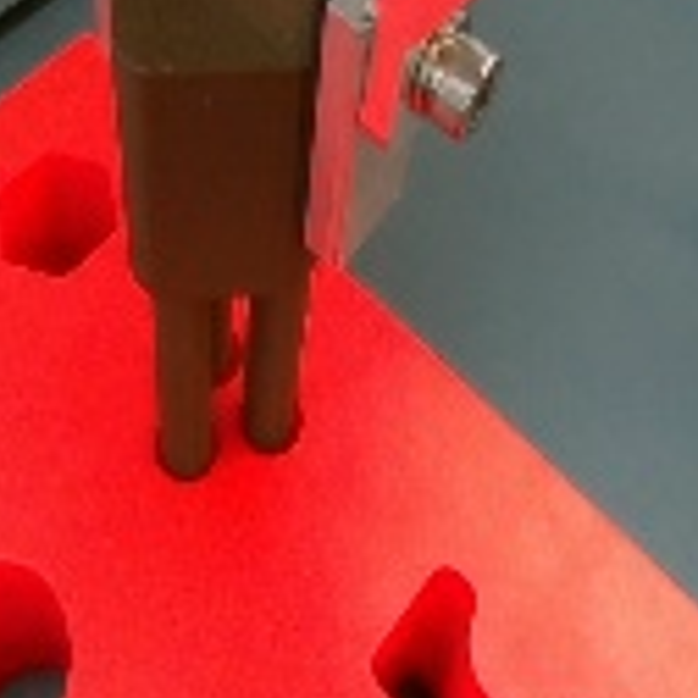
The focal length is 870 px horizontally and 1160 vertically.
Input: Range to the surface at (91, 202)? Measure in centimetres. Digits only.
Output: 24.6
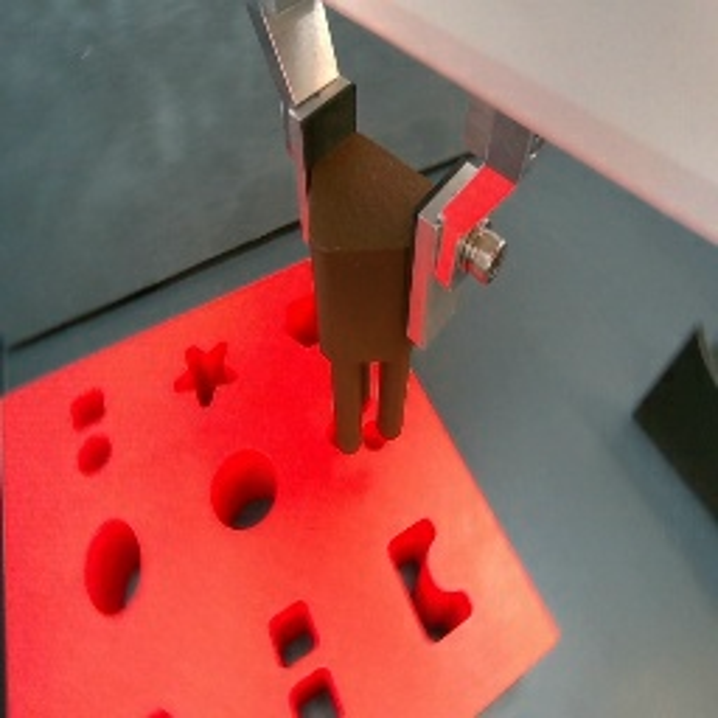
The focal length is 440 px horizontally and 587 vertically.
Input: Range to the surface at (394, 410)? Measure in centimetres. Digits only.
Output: 18.4
